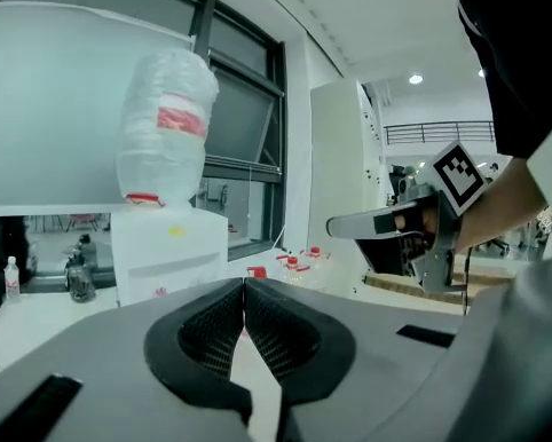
the point at (384, 279) depth from viewpoint (mm): 1805
the point at (103, 93) range from camera (mm): 479
closest between the point at (315, 253) and the point at (184, 148): point at (184, 148)
farther one between the point at (364, 152) and the point at (101, 135): point at (364, 152)
